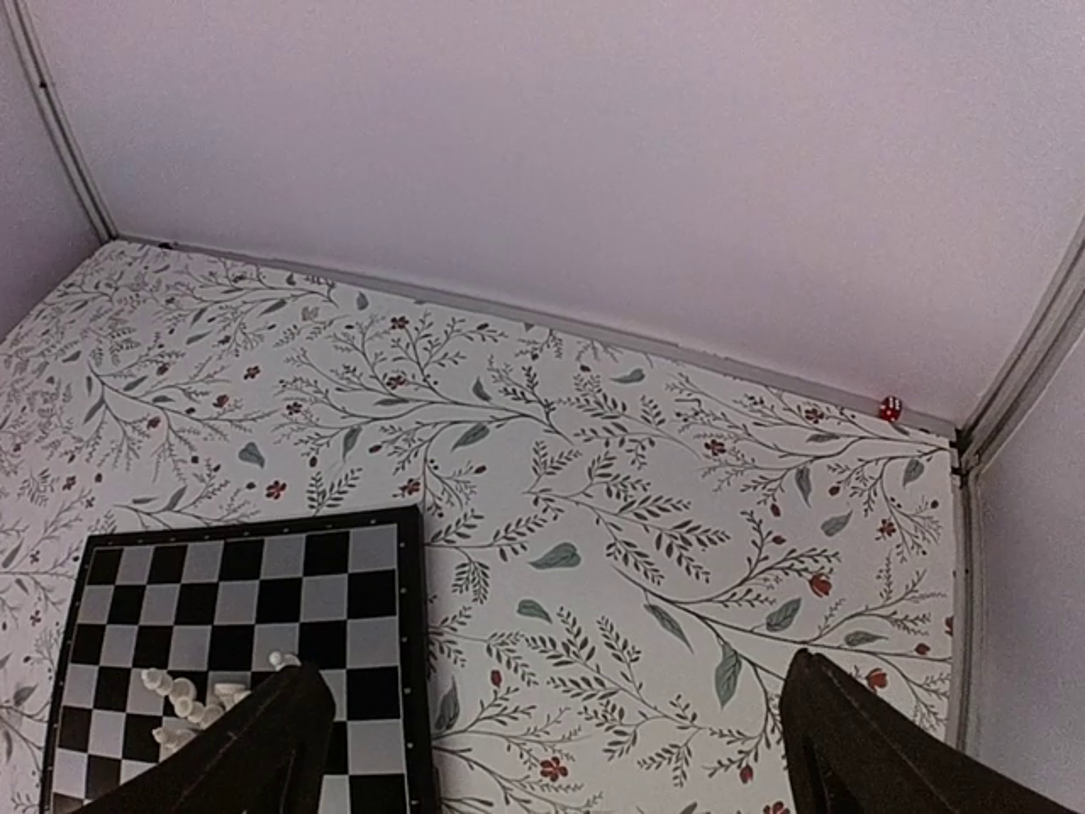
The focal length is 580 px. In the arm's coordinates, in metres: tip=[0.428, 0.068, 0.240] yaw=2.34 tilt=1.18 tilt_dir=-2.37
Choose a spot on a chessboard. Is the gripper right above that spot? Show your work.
Chessboard: at (197, 602)
Going straight down, the gripper lands at: (563, 789)
Gap right in the picture: about -0.239 m
Gap up in the picture: about 0.098 m
Picture right, in the arm's axes = (cos(yaw), sin(yaw)) = (cos(2.34), sin(2.34)) = (-0.696, 0.718)
Picture up, in the arm's axes = (-sin(yaw), cos(yaw)) = (-0.718, -0.696)
Move = gap right * picture right + gap up * picture up = -0.239 * (-0.696, 0.718) + 0.098 * (-0.718, -0.696) = (0.096, -0.240) m
Goal = tip + move = (0.428, 0.068) + (0.096, -0.240) = (0.524, -0.172) m
Length of the move = sqrt(0.096^2 + (-0.240)^2) = 0.258 m
Lined up (within 0.02 m)? 0.258 >= 0.02, so no
